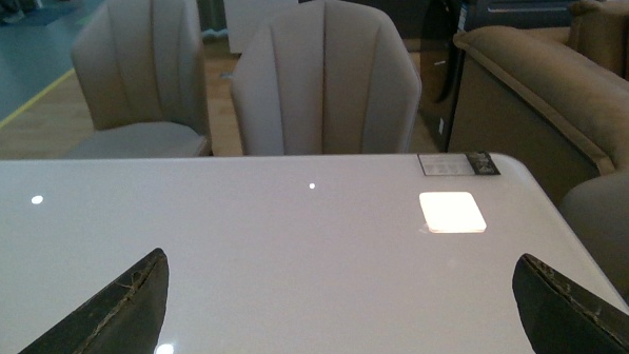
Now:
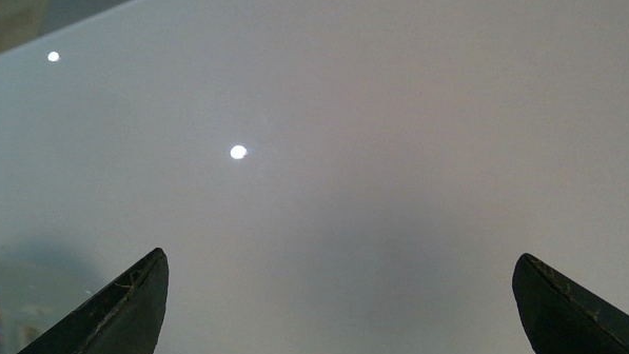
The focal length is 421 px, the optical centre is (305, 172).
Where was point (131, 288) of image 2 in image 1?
on the gripper
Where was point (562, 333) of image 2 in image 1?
on the gripper
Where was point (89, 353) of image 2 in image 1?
on the gripper
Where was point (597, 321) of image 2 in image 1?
on the gripper
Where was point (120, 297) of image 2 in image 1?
on the gripper
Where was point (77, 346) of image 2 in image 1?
on the gripper
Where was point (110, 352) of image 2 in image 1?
on the gripper
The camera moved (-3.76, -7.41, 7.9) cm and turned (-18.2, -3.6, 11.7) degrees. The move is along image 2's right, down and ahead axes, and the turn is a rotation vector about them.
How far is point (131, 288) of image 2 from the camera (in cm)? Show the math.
Match in image 1: it moves with the camera, so can't triangulate
Estimated depth: about 8.4 cm
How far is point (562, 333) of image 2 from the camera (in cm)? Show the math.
Match in image 1: it moves with the camera, so can't triangulate
Estimated depth: about 7.6 cm
